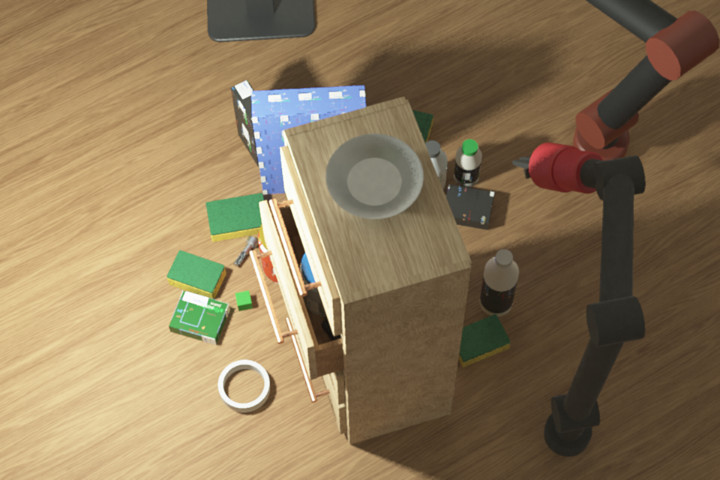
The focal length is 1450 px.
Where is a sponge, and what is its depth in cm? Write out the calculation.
Pixel: (196, 274)
Edges: (171, 265), (221, 283)
Span in pixels = sqrt((221 - 171)^2 + (283 - 265)^2) = 53 px
Physical span ≈ 10.1 cm
Distance from the camera = focal length * physical span / span in pixels = 1450 * 10.1 / 53 = 276.3 cm
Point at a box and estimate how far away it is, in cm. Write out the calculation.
Pixel: (199, 317)
Edges: (174, 310), (223, 324)
Span in pixels = sqrt((223 - 174)^2 + (324 - 310)^2) = 51 px
Physical span ≈ 9.5 cm
Distance from the camera = focal length * physical span / span in pixels = 1450 * 9.5 / 51 = 270.1 cm
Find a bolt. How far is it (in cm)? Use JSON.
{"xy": [250, 244], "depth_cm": 273.4}
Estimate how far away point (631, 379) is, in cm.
262.4
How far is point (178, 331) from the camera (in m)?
2.658
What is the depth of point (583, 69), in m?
2.924
